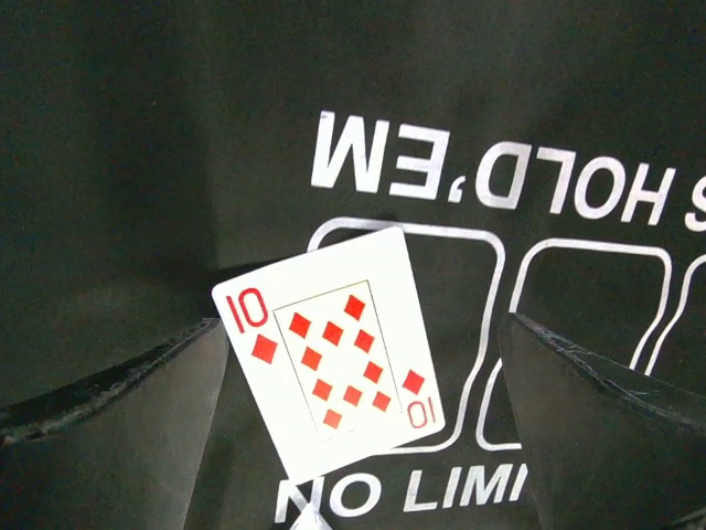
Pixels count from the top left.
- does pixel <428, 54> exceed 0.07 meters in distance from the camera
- Yes.
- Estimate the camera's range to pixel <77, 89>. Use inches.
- 4.9 inches.
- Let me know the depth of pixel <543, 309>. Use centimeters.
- 18.1 centimeters.
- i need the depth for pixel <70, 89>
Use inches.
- 4.8 inches.
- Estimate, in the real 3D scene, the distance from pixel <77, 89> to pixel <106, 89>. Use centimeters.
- 0.7 centimeters.
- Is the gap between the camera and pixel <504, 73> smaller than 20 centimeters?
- Yes.
